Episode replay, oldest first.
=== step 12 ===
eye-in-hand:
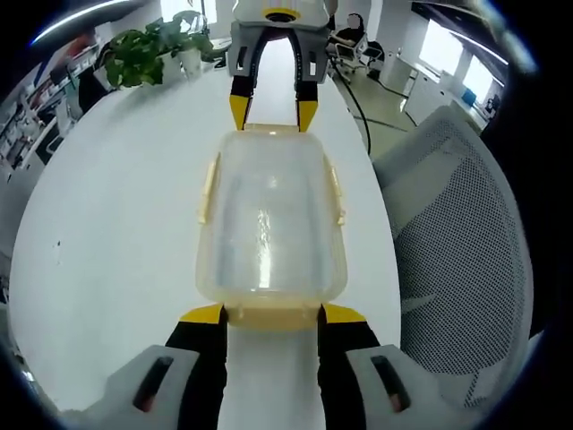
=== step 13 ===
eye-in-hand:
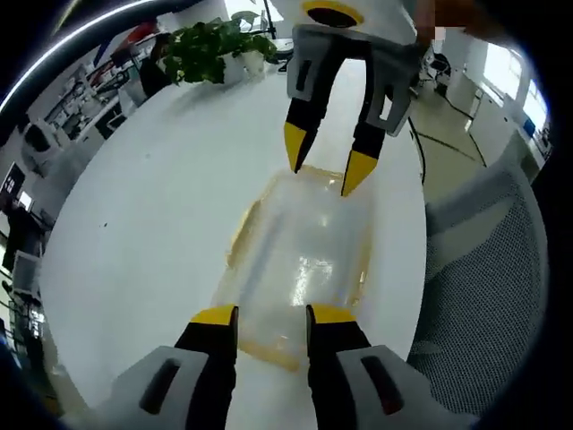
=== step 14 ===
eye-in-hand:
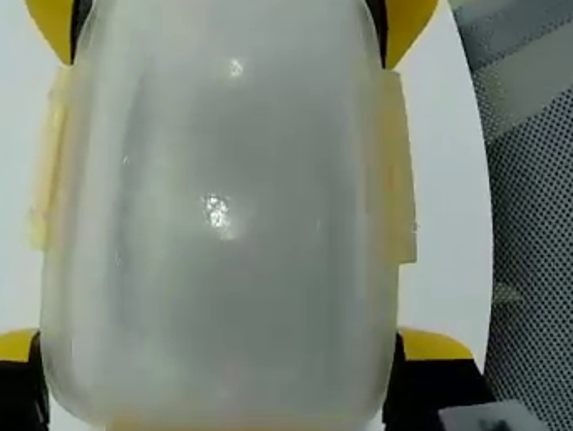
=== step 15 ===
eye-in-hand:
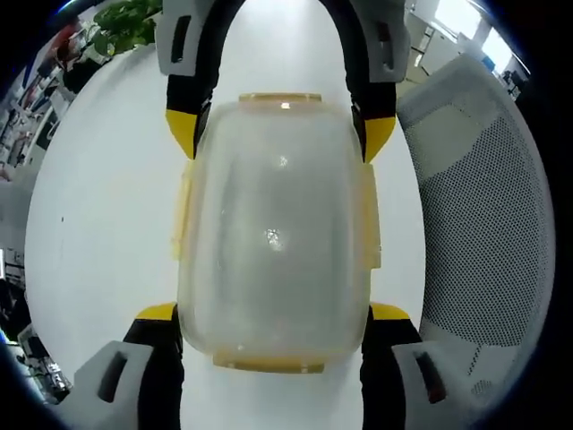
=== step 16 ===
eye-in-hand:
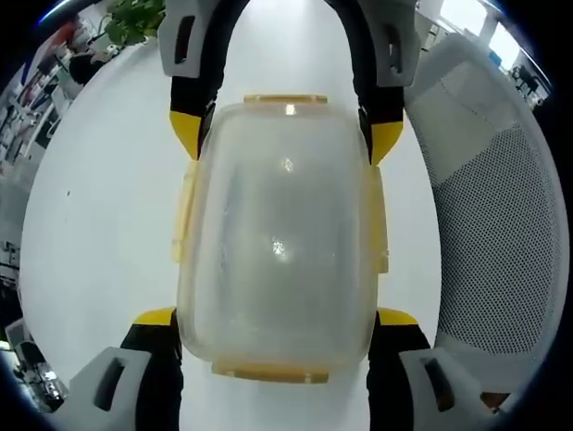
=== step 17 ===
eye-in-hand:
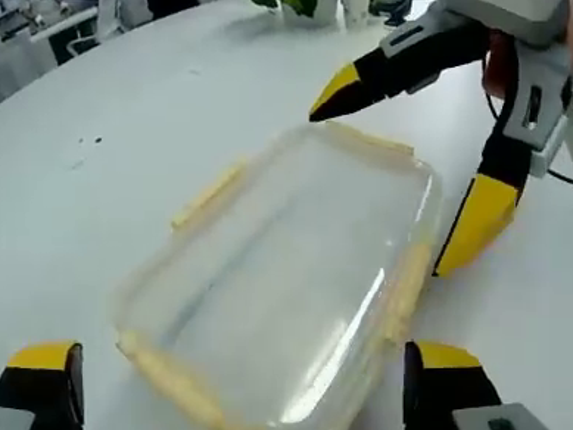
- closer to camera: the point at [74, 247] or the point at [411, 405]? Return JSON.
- {"estimate": "point at [411, 405]"}
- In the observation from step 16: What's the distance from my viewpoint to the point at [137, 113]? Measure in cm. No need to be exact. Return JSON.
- {"estimate_cm": 24}
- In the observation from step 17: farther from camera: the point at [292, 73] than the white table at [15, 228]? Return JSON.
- {"estimate": true}
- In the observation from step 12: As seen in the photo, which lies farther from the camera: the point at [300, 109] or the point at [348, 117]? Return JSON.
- {"estimate": "point at [348, 117]"}
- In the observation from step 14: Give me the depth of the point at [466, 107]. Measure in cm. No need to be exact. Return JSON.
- {"estimate_cm": 20}
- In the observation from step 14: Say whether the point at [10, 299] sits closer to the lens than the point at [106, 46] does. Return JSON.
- {"estimate": false}
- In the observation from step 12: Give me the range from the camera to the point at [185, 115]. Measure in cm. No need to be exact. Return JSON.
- {"estimate_cm": 34}
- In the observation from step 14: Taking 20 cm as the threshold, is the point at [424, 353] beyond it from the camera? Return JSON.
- {"estimate": false}
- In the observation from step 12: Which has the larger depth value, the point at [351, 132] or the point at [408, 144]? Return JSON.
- {"estimate": "point at [351, 132]"}
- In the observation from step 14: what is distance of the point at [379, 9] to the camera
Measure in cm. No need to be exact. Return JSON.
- {"estimate_cm": 10}
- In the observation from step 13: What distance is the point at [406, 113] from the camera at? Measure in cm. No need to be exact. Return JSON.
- {"estimate_cm": 9}
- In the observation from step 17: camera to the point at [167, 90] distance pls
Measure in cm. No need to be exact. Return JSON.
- {"estimate_cm": 42}
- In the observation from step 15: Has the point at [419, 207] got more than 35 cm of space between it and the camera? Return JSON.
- {"estimate": false}
